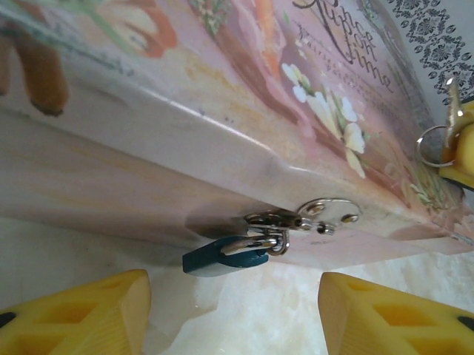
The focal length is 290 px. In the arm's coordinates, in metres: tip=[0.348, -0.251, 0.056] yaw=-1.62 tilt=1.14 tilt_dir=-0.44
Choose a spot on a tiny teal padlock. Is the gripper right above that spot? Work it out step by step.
Tiny teal padlock: pixel (223, 257)
Where the gripper would land: (171, 300)
Offset right in the picture ≈ -0.002 m
Offset up in the picture ≈ 0.009 m
Picture right, in the arm's axes = (cos(yaw), sin(yaw)) = (cos(-1.62), sin(-1.62)) = (-0.049, -0.999)
Picture up, in the arm's axes = (-sin(yaw), cos(yaw)) = (0.999, -0.049)
Move = offset right * picture right + offset up * picture up = -0.002 * (-0.049, -0.999) + 0.009 * (0.999, -0.049) = (0.009, 0.002) m
New position = tip + move = (0.348, -0.251) + (0.009, 0.002) = (0.357, -0.249) m
Length of the move = sqrt(0.009^2 + 0.002^2) = 0.009 m
Lined up (within 0.02 m)? 0.009 < 0.02, so yes
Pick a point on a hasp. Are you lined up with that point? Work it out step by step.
Hasp: pixel (329, 211)
Where the gripper would land: (171, 300)
Offset right in the picture ≈ 0.004 m
Offset up in the picture ≈ 0.015 m
Picture right, in the arm's axes = (cos(yaw), sin(yaw)) = (cos(-1.62), sin(-1.62)) = (-0.049, -0.999)
Picture up, in the arm's axes = (-sin(yaw), cos(yaw)) = (0.999, -0.049)
Move = offset right * picture right + offset up * picture up = 0.004 * (-0.049, -0.999) + 0.015 * (0.999, -0.049) = (0.015, -0.005) m
New position = tip + move = (0.348, -0.251) + (0.015, -0.005) = (0.363, -0.256) m
Length of the move = sqrt(0.015^2 + (-0.005)^2) = 0.016 m
Lined up (within 0.02 m)? 0.016 < 0.02, so yes
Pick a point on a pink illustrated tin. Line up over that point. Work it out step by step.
Pink illustrated tin: pixel (223, 111)
Where the gripper would land: (171, 300)
Offset right in the picture ≈ -0.040 m, ignoring height (the point only appears right of the landing spot because of the viewpoint)
Offset up in the picture ≈ 0.018 m
Picture right, in the arm's axes = (cos(yaw), sin(yaw)) = (cos(-1.62), sin(-1.62)) = (-0.049, -0.999)
Picture up, in the arm's axes = (-sin(yaw), cos(yaw)) = (0.999, -0.049)
Move = offset right * picture right + offset up * picture up = -0.040 * (-0.049, -0.999) + 0.018 * (0.999, -0.049) = (0.020, 0.039) m
New position = tip + move = (0.348, -0.251) + (0.020, 0.039) = (0.368, -0.212) m
Length of the move = sqrt(0.020^2 + 0.039^2) = 0.044 m
Lined up before moving (within 0.02 m)? 0.044 >= 0.02, so no
